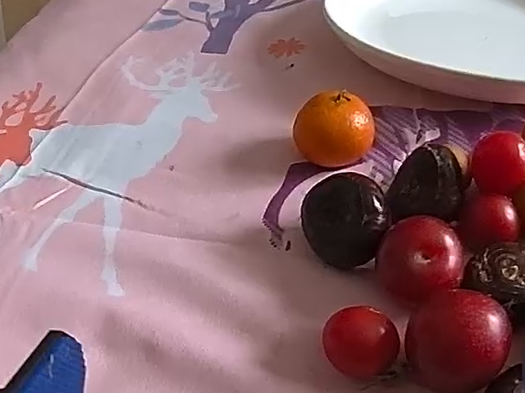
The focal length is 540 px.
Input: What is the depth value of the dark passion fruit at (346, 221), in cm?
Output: 23.9
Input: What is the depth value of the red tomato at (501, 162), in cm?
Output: 24.2
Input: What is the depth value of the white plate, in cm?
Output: 42.4
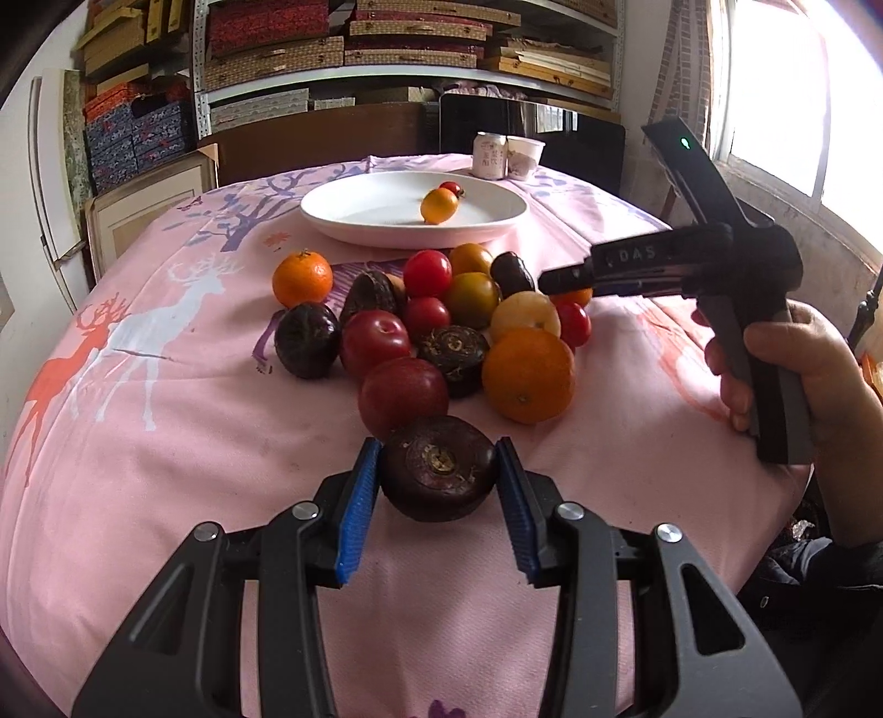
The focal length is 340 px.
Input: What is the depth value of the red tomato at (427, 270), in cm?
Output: 19.8
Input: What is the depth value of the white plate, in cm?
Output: 38.3
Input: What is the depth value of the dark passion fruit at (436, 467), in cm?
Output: 10.8
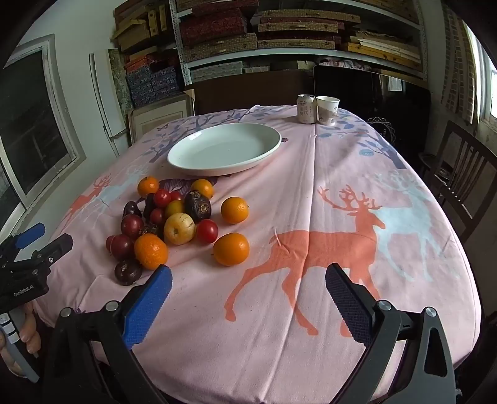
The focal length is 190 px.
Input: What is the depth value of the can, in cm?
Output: 48.9
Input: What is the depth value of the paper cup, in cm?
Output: 46.5
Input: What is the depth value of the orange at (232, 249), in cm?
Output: 20.1
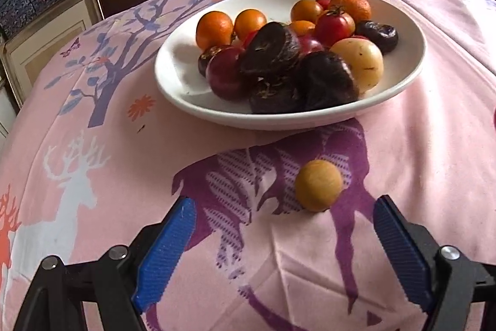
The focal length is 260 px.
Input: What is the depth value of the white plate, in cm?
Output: 22.1
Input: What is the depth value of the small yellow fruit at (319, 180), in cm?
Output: 14.2
